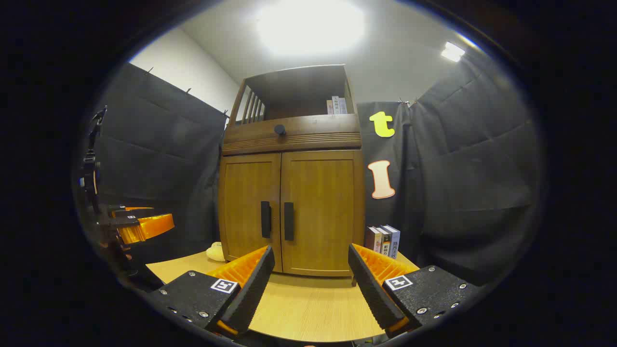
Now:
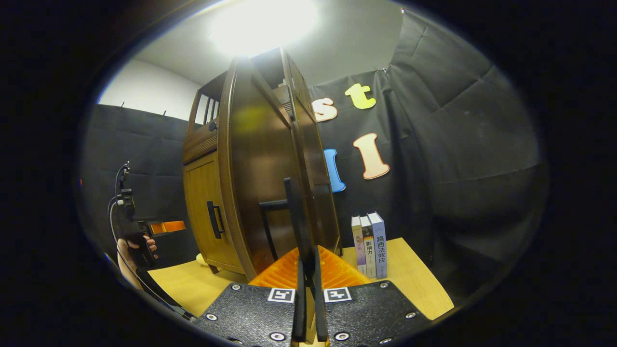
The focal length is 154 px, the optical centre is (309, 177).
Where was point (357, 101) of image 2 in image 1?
[378, 128]
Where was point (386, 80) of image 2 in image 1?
[408, 115]
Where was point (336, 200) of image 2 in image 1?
hidden
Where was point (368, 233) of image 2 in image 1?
[387, 239]
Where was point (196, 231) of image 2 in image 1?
[226, 227]
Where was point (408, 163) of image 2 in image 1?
[409, 190]
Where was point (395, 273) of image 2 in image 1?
hidden
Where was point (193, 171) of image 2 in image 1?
[237, 165]
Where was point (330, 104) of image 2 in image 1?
hidden
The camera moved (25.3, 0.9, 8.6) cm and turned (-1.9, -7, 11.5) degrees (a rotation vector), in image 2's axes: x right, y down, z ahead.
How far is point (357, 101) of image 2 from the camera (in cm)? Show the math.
Match in image 1: (378, 128)
Lens distortion: too large to triangulate
Depth ≈ 94.1 cm
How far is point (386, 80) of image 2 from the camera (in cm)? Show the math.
Match in image 1: (408, 115)
Lens distortion: too large to triangulate
Depth ≈ 80.7 cm
